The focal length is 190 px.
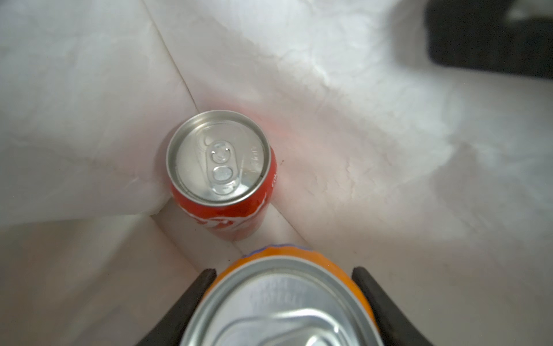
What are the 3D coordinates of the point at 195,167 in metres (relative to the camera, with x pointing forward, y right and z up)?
(0.104, -0.045, 0.001)

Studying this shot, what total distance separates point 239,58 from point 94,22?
0.172ft

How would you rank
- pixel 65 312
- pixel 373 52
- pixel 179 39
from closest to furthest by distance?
pixel 373 52 < pixel 179 39 < pixel 65 312

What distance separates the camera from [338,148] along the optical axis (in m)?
0.105

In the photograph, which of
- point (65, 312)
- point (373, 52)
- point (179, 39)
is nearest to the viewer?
point (373, 52)

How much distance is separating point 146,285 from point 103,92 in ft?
0.530

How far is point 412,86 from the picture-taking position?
6.3 centimetres

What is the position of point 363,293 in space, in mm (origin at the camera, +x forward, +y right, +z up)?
(75, 33, -45)

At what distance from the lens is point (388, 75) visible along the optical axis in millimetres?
64

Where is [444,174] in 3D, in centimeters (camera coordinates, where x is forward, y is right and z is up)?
(8.4, 7.1, -0.2)

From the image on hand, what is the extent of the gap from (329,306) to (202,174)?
0.264 ft

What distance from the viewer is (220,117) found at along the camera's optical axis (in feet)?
0.373

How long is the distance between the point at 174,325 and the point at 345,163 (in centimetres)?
9.9

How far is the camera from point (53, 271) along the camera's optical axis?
0.168m

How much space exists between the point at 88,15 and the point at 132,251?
0.182 m

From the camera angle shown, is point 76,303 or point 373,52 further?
point 76,303

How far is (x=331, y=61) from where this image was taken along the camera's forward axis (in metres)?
0.071

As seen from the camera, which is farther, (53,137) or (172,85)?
(172,85)

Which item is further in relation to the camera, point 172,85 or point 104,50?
point 172,85

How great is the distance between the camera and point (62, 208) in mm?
97

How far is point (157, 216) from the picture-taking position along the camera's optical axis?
7.70 inches

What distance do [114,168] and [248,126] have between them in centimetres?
8.0

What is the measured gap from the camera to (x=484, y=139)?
66mm
